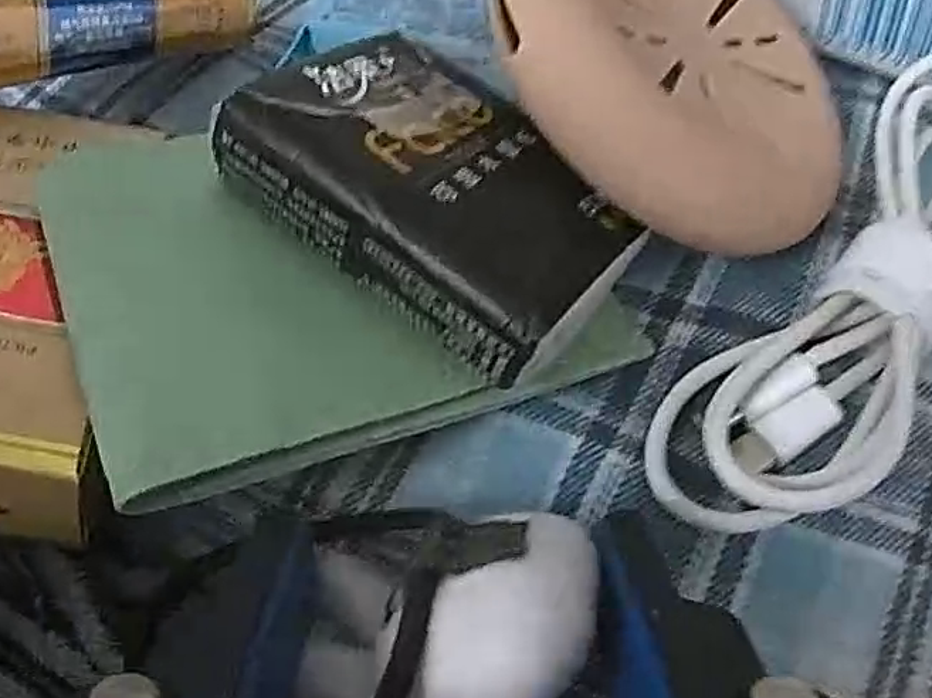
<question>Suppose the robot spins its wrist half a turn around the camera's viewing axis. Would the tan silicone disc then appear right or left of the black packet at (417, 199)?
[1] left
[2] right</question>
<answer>1</answer>
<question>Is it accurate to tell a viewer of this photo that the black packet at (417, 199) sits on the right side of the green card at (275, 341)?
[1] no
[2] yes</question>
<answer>2</answer>
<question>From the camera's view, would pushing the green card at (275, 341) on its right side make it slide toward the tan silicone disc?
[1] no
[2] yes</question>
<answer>1</answer>
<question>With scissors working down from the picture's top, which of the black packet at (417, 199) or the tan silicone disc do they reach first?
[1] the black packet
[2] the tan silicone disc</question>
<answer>2</answer>
